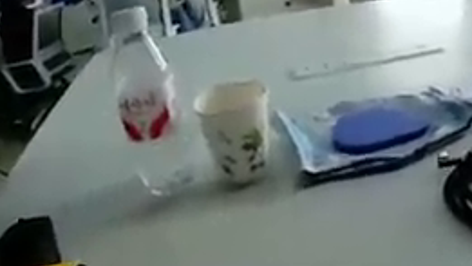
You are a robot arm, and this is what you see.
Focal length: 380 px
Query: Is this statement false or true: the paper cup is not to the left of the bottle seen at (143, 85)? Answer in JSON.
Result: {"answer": "true"}
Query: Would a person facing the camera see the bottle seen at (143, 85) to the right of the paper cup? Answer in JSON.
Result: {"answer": "yes"}
